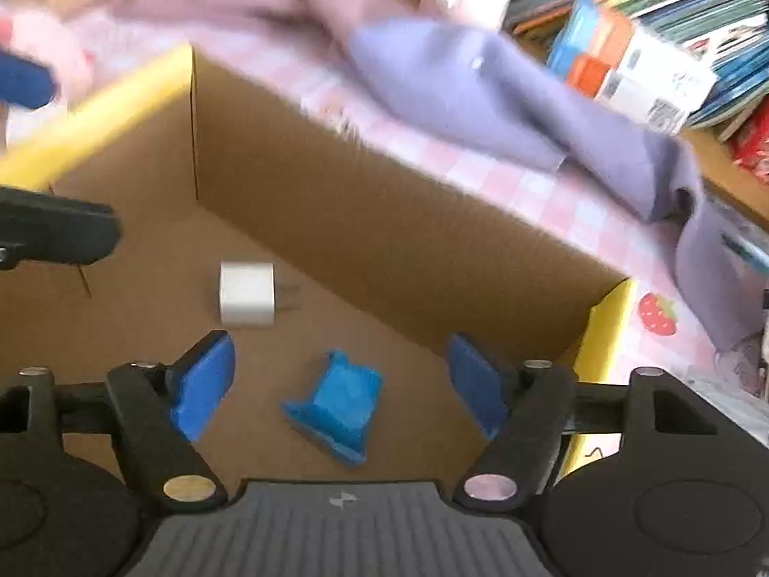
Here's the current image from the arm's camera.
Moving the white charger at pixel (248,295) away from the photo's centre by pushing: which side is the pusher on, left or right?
Right.

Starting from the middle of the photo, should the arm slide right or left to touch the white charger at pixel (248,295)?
Left.

